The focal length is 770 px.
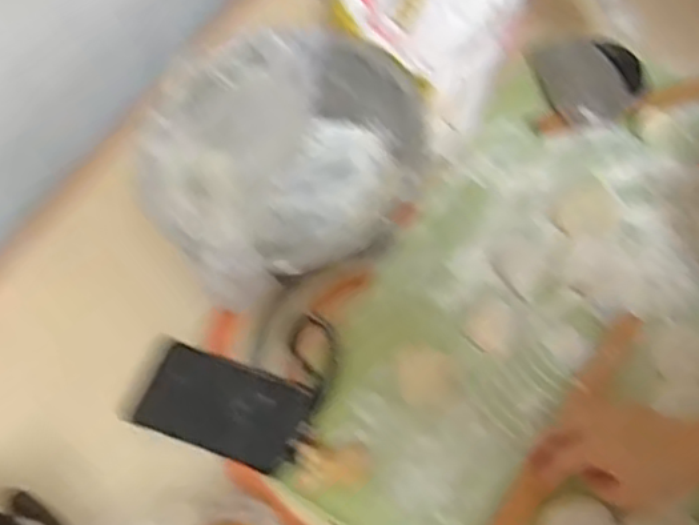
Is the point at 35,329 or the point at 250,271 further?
the point at 35,329

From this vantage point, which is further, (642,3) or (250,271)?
(642,3)

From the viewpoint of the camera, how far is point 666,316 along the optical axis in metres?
0.75

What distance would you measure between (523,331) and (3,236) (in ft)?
1.89

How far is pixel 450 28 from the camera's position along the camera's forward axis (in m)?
0.74

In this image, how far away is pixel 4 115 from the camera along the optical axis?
892mm

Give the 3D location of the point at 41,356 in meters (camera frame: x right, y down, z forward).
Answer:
(-0.307, 0.092, 0.860)

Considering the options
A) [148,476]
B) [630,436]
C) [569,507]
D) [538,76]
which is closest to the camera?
[630,436]

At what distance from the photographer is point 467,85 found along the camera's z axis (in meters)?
0.79

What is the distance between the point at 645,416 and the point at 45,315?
621 mm

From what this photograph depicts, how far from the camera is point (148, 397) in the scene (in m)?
0.80

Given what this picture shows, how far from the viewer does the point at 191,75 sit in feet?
2.63

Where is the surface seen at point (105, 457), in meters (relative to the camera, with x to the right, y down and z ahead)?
(-0.217, 0.175, 0.770)

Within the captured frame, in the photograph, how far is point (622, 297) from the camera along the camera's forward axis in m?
0.76

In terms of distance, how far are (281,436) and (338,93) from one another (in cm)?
37.9

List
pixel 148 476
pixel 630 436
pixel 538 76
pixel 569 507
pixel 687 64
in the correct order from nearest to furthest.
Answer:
pixel 630 436 → pixel 569 507 → pixel 148 476 → pixel 538 76 → pixel 687 64

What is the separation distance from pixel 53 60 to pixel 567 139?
0.57m

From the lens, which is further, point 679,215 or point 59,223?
point 59,223

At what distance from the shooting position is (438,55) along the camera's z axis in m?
0.77

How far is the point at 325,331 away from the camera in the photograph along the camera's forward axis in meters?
0.79

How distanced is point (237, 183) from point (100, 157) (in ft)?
0.63

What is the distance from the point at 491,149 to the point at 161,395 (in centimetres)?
42.5

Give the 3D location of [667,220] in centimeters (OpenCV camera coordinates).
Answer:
(34.1, -4.4, 79.1)
